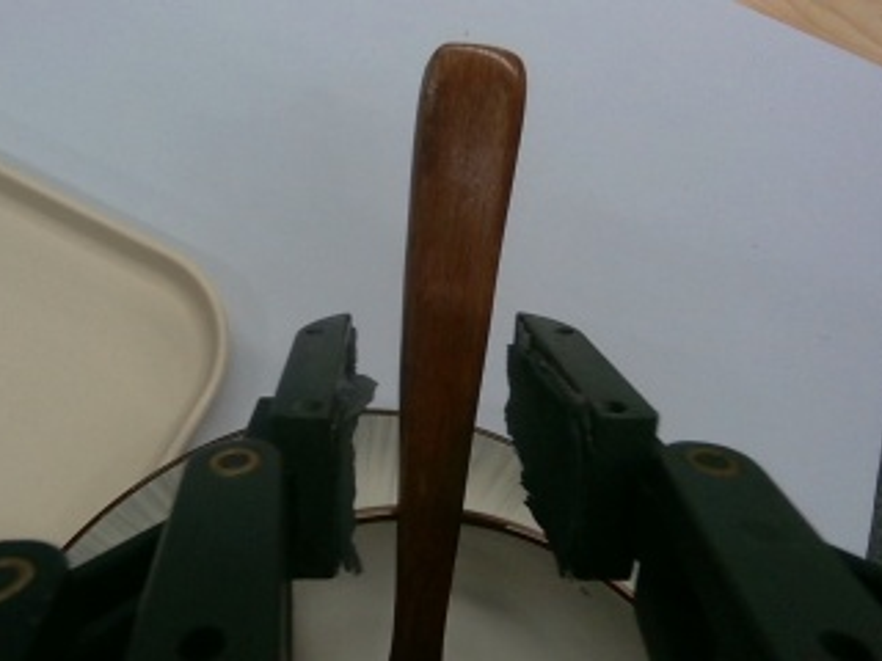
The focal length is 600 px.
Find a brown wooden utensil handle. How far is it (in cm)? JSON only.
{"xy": [475, 75], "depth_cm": 7.3}
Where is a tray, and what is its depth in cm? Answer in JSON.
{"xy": [12, 331], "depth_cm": 17.7}
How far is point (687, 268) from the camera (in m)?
0.22
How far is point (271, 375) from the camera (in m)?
0.18
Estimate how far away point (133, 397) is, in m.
0.17
